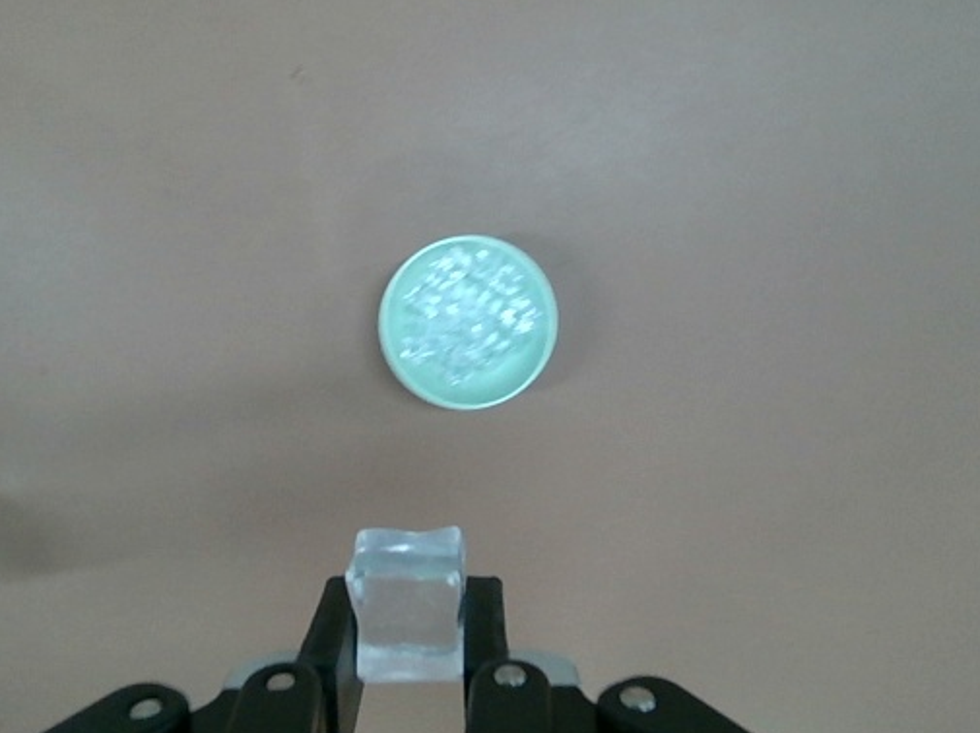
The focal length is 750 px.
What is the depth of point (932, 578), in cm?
66.0
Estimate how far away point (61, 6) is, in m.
0.60
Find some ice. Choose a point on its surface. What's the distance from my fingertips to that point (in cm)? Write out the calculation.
Where the fingertips would meet: pixel (413, 617), depth ~ 16.4 cm
Ice: pixel (404, 574), depth ~ 14.6 cm
Ahead = object depth - fingertip depth = 14.6 - 16.4 = -1.8 cm
Right of the fingertips ~ 0.0 cm
Down from the fingertips ~ -1.5 cm
Total distance = sqrt(ahead**2 + right**2 + down**2) = sqrt((-1.8)**2 + 0.0**2 + (-1.5)**2) = 2.3 cm
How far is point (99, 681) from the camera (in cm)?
68.3
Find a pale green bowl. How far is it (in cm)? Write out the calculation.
Position in the image: (490, 381)
Edge pixels: (379, 322), (555, 322)
Apparent size = 555 - 379 = 176 px
Physical size ~ 13.8 cm
Distance = focal length * physical size / apparent size = 750 * 13.8 / 176 = 58.8 cm
